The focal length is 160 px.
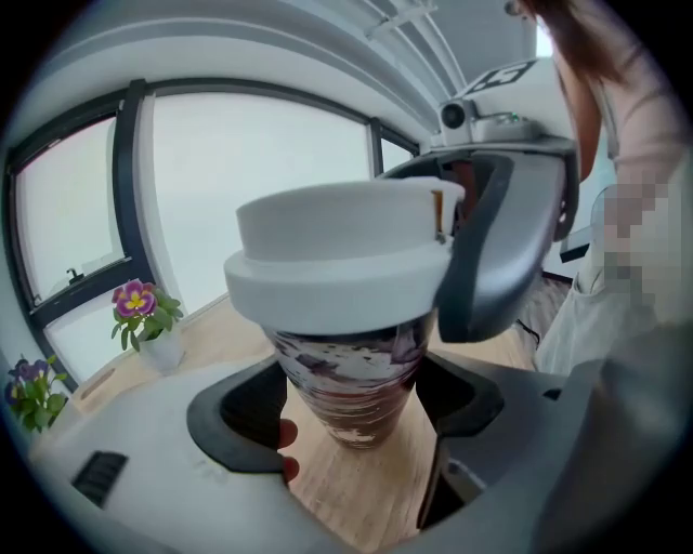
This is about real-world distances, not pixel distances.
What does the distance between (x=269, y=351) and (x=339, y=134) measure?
1.415 metres

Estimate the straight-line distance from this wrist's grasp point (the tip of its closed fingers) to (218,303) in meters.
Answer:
0.453

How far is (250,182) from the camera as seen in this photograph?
72.8 centimetres

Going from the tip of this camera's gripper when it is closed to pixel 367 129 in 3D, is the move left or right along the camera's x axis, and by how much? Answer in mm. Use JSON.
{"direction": "right", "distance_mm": 157}

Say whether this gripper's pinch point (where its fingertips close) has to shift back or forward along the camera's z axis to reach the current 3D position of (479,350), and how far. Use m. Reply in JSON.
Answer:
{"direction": "forward", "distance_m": 0.107}

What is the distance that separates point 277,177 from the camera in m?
0.819

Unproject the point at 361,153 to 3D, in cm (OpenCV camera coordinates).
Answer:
(10.4, -103.6, 118.8)

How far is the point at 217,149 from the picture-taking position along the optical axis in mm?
558

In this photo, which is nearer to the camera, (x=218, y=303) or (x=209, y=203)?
(x=218, y=303)

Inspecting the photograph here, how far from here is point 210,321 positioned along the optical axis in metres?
0.299

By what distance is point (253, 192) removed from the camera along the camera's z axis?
29.77 inches

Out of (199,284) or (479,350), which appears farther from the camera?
(199,284)

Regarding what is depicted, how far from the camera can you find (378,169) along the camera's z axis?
1263 millimetres

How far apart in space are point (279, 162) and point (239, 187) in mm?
279

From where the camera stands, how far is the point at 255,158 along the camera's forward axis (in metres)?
0.701

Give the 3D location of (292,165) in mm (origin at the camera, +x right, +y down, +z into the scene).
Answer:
(-340, -675, 855)

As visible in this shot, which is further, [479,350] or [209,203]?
[209,203]

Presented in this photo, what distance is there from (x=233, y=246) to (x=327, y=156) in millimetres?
859

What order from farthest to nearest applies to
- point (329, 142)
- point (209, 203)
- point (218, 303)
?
point (329, 142)
point (209, 203)
point (218, 303)

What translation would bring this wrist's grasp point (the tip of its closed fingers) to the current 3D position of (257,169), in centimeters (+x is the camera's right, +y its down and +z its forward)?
(-50.7, -63.4, 61.9)

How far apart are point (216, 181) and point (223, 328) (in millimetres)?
776

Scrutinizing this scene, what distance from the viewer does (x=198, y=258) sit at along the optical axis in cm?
64.5

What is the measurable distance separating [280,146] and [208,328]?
39.66 inches

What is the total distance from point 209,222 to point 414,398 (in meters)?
0.996

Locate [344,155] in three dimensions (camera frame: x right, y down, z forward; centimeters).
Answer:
(-3.0, -92.6, 108.8)

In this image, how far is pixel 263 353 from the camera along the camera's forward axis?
0.225 meters

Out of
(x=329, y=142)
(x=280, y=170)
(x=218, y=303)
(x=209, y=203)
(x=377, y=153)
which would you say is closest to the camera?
(x=218, y=303)
